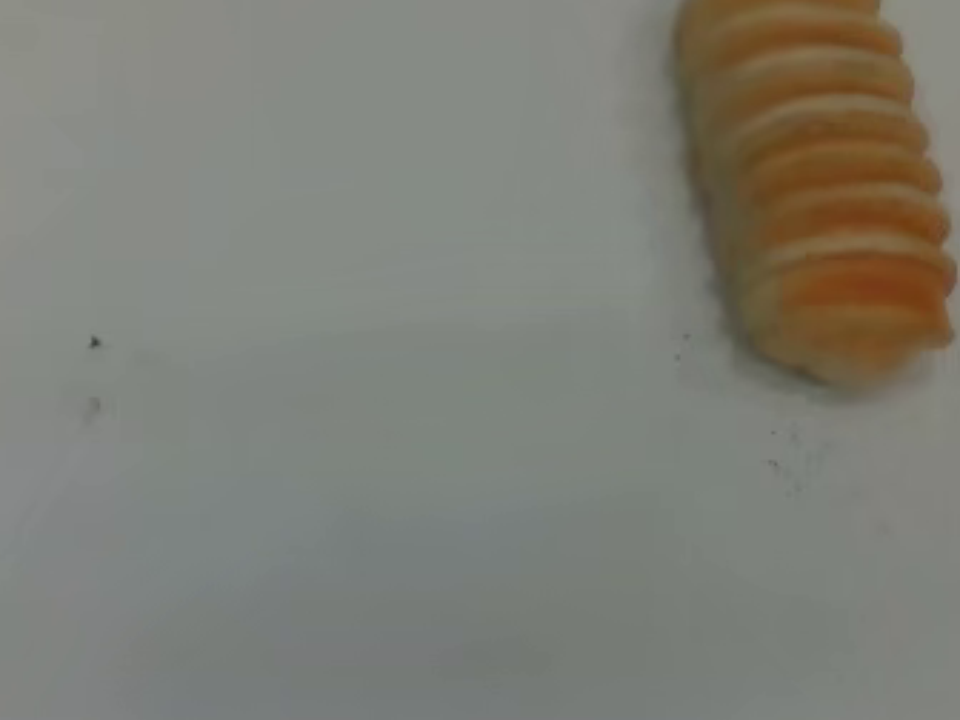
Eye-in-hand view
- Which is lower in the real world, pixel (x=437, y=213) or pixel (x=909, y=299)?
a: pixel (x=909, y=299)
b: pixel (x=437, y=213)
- b
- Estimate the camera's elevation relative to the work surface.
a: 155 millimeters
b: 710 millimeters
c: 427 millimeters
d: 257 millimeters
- c
